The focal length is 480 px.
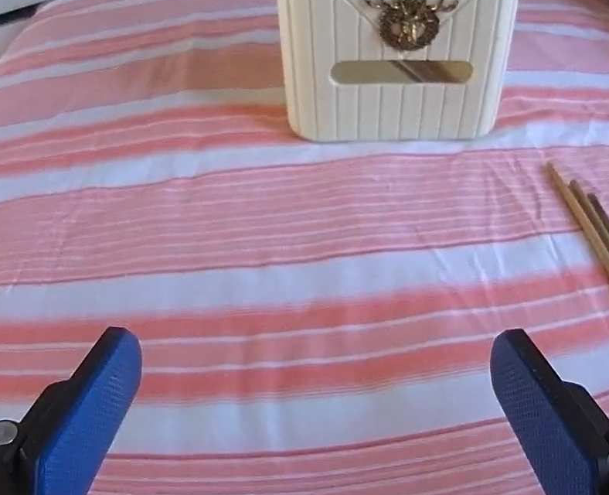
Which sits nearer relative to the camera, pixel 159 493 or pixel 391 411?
pixel 159 493

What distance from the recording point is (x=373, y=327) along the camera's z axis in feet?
0.786

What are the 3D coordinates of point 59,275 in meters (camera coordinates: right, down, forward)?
(-0.151, 0.020, 0.268)

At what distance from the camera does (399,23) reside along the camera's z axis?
26.3cm

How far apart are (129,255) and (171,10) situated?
0.388 metres

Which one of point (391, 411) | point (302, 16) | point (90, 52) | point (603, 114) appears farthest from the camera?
point (90, 52)

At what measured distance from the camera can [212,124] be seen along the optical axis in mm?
354

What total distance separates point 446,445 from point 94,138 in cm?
33.1

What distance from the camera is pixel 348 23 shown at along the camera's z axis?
26.6 cm

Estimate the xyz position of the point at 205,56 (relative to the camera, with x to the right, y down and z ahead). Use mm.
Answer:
(-96, -182, 427)

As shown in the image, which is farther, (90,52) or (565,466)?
(90,52)

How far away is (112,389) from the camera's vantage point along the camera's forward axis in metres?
0.100

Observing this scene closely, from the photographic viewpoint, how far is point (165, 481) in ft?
0.626

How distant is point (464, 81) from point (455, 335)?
171 mm

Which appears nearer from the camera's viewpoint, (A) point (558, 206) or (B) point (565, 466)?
(B) point (565, 466)

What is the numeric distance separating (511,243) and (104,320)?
23.9 cm

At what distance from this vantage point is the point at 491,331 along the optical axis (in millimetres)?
233

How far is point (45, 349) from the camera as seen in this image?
23.4 cm

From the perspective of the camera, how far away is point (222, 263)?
0.271m

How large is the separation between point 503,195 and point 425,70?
0.097m

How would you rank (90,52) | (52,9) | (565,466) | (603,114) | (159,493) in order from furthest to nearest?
(52,9) > (90,52) > (603,114) > (159,493) > (565,466)

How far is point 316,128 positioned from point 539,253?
173 mm

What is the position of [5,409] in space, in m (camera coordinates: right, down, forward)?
(-0.159, 0.090, 0.209)
